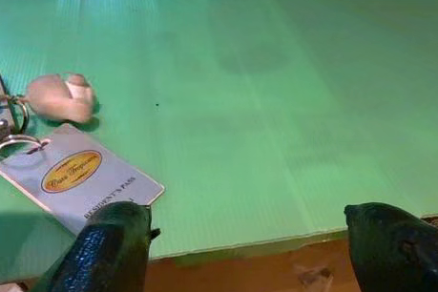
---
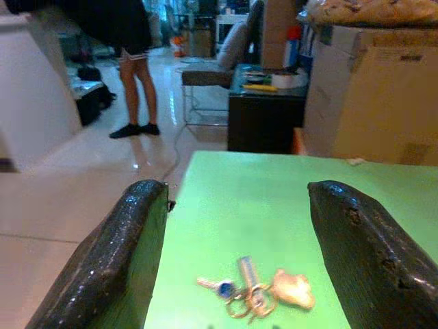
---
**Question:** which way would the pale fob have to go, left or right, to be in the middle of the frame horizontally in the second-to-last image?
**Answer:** right

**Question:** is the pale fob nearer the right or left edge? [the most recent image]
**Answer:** right

